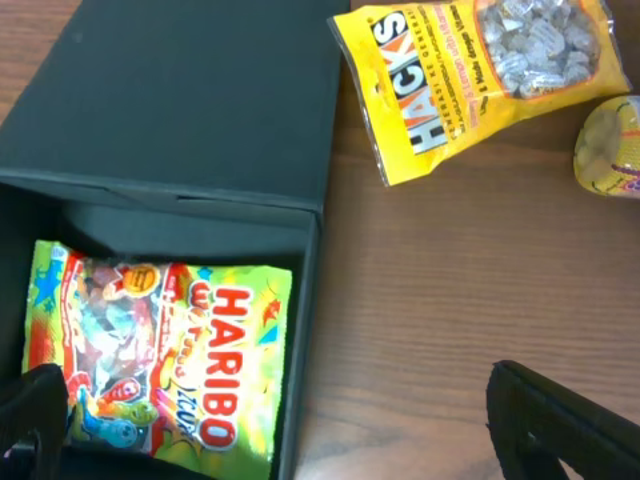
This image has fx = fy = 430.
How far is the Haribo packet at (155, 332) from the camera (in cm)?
28.7
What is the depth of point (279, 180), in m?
0.227
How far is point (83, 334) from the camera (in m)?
0.289
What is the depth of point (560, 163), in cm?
28.2
